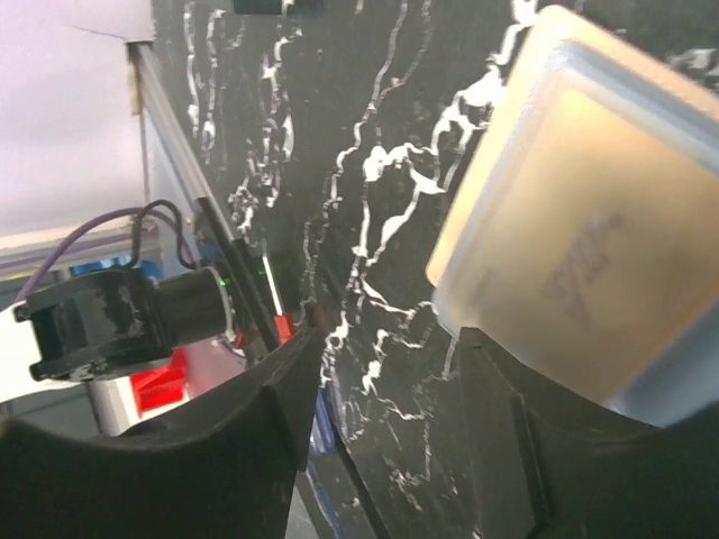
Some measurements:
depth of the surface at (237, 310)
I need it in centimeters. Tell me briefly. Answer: The surface at (237, 310) is at a depth of 42.8 centimeters.
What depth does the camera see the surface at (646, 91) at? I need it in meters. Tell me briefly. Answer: From the lens, the surface at (646, 91) is about 0.106 meters away.
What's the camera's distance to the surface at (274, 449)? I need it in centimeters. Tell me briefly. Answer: The range from the camera to the surface at (274, 449) is 9.2 centimeters.
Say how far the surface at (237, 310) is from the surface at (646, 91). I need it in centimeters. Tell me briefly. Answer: Going straight from the surface at (237, 310) to the surface at (646, 91) covers 37.1 centimeters.
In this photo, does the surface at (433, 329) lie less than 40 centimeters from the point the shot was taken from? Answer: yep
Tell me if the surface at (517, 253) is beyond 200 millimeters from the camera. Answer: nope
